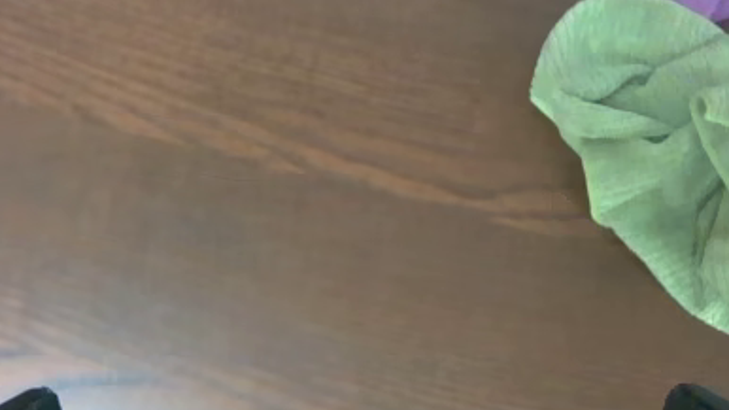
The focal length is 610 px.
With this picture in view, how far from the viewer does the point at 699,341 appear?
47.5cm

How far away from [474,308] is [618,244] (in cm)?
12.9

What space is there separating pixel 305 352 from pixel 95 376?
0.15m

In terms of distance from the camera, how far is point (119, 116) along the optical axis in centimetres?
49.7

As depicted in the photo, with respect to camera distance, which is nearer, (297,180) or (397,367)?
(397,367)

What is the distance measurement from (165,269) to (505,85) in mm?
316

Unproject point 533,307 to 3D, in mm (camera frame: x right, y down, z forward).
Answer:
(130, 79, 475)

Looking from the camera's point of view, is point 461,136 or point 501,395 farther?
point 461,136

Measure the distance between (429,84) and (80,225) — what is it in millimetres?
304

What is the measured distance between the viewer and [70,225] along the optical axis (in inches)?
18.54

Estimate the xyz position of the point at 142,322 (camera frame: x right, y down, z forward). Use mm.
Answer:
(-166, 88, 455)

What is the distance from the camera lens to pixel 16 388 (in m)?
0.44

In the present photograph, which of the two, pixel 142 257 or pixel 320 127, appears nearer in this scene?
pixel 142 257

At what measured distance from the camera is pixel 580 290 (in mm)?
480

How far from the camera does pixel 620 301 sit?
0.48 m

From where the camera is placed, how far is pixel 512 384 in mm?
459

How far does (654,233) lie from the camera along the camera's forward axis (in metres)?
0.47

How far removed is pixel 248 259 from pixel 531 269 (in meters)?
0.22

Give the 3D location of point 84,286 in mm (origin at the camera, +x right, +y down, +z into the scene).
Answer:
(-213, 62, 459)

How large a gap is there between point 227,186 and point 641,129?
1.059 ft

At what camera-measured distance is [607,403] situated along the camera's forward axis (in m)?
0.46
